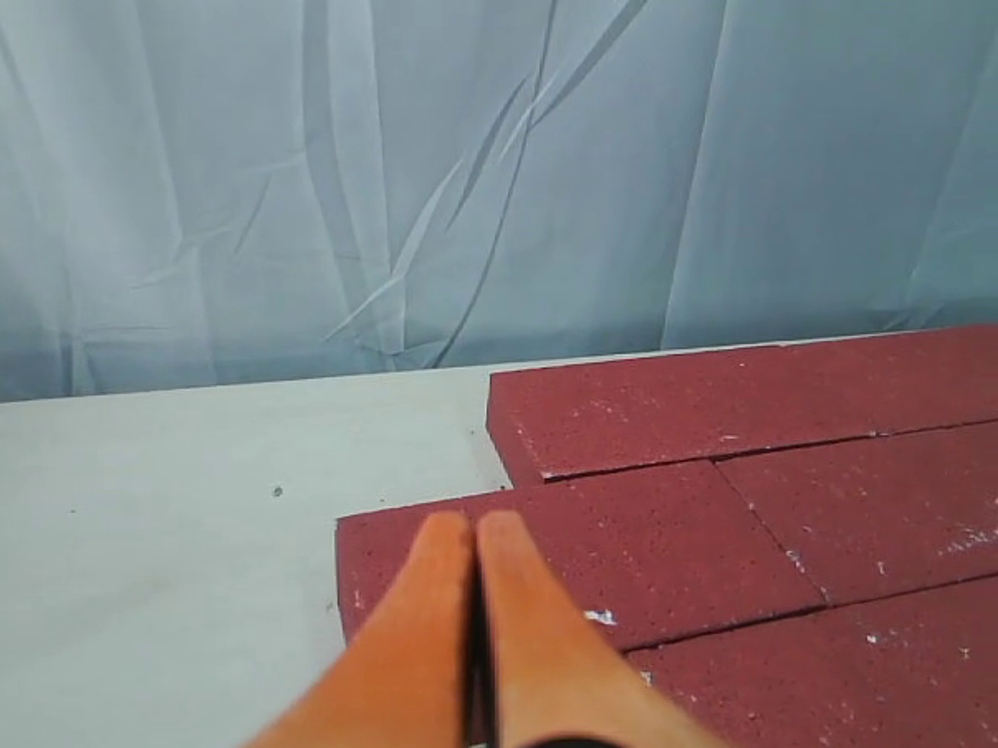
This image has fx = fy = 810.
### How far should I advance the hand so its fingertips are level with the brick seen at 882,517?
0.314m

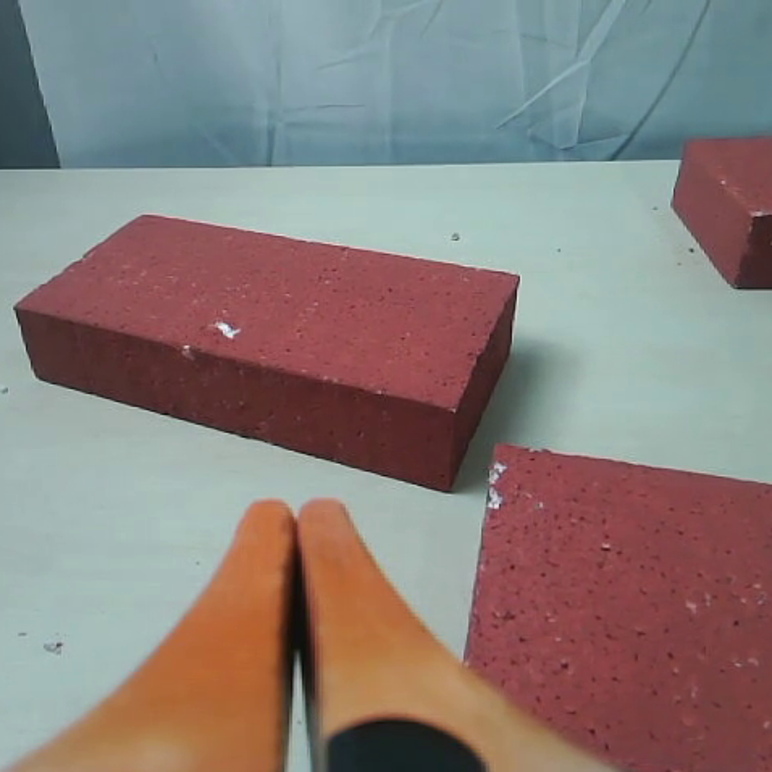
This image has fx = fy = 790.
### How far should I advance the hand so its fingertips are level with the brick seen at 351,356?
0.240m

